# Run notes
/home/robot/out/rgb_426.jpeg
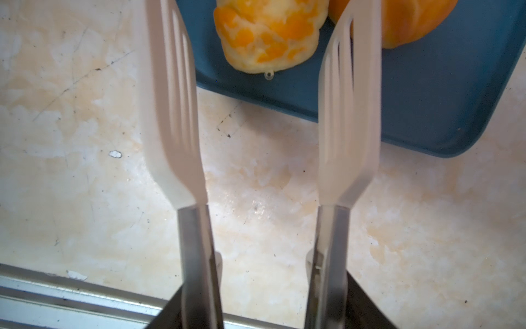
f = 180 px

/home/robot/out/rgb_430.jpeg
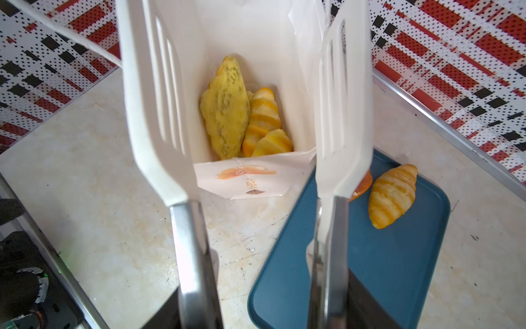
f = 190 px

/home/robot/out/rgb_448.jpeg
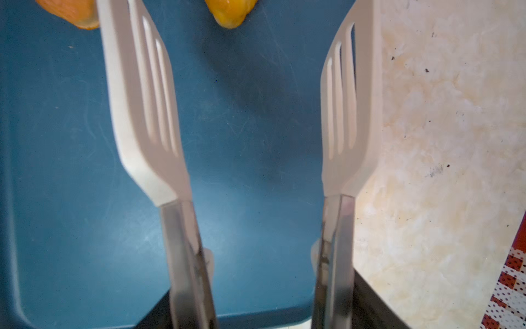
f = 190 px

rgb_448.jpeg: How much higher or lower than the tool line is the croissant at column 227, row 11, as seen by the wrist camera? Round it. 0.11 meters up in the tool frame.
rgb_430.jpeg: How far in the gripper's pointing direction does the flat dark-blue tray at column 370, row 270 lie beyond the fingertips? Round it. 0.15 meters from the fingertips.
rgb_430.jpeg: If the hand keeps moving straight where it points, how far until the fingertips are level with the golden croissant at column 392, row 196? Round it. 0.20 meters in the pointing direction.
